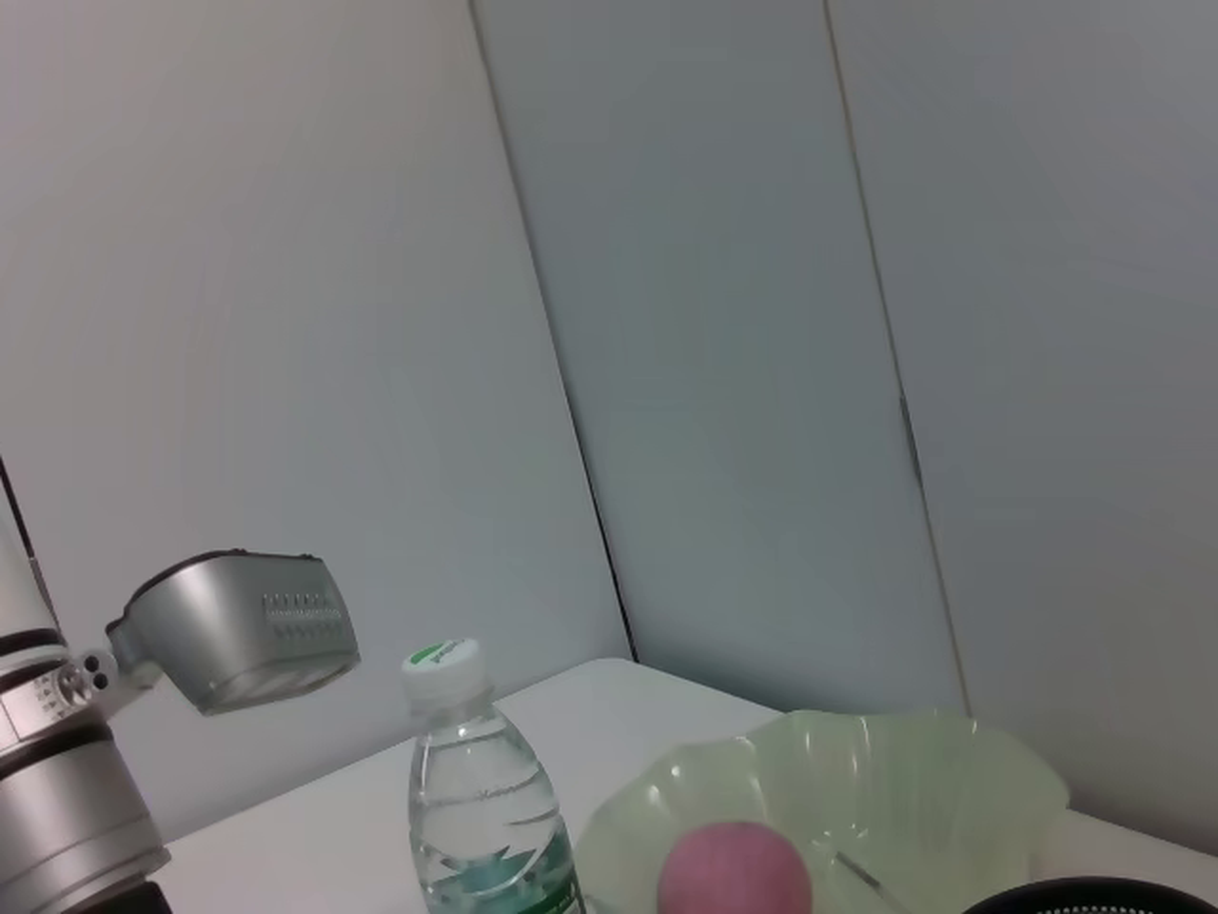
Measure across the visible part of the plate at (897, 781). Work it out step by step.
Physical size ~ 21.0 cm
Edges: (596, 812), (1060, 812)
Size in pixels = 1060 - 596 = 464 px
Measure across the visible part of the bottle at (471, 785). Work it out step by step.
Physical size ~ 5.4 cm
Edges: (408, 799), (544, 770)
Size in pixels = sqrt((544 - 408)**2 + (799 - 770)**2) = 139 px
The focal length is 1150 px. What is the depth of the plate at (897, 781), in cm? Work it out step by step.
Depth = focal length * physical size / size in pixels = 1150 * 21.0 / 464 = 52.0 cm
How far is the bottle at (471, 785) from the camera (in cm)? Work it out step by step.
Depth = focal length * physical size / size in pixels = 1150 * 5.4 / 139 = 44.7 cm
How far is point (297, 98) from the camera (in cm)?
82.8
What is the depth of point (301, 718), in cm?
84.4
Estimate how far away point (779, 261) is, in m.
0.660
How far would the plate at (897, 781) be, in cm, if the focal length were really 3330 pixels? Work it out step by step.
Depth = focal length * physical size / size in pixels = 3330 * 21.0 / 464 = 150.7 cm
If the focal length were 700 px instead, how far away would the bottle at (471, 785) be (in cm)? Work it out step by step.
Depth = focal length * physical size / size in pixels = 700 * 5.4 / 139 = 27.2 cm
